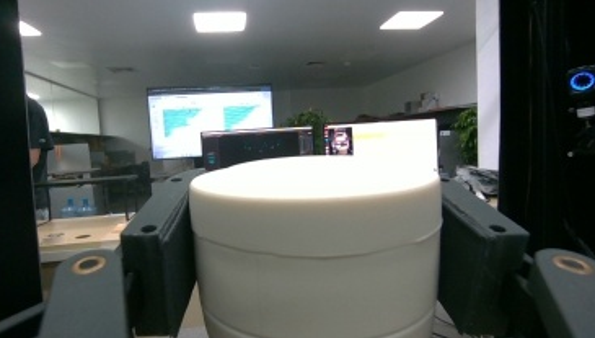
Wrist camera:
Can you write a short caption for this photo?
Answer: A wrist camera's view of a robot gripper at work in an office with screens and ceiling lights.
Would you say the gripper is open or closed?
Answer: Open, with its fingers wide apart
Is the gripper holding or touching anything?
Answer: It seems to be holding a large, round, off-white object between its dark grey fingers.
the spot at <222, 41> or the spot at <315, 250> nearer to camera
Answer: The spot at <315, 250> is closer.
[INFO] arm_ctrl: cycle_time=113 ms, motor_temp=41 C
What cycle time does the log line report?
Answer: The log line reports a cycle time of 113 ms.
